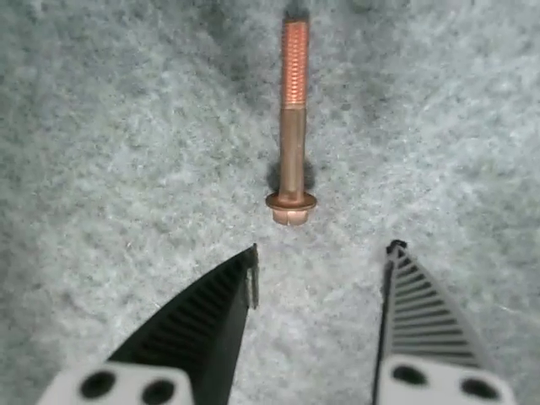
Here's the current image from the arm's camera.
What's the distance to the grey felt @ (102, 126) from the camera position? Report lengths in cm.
Its depth is about 15.0cm.
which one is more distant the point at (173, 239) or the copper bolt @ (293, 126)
the point at (173, 239)
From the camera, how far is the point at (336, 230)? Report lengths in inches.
I'd say 6.4in.
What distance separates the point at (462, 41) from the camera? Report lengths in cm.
About 13.2cm.
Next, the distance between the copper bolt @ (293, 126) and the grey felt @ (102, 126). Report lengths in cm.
Estimated: 7.5cm.
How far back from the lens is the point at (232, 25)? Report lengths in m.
About 0.133m from the camera.
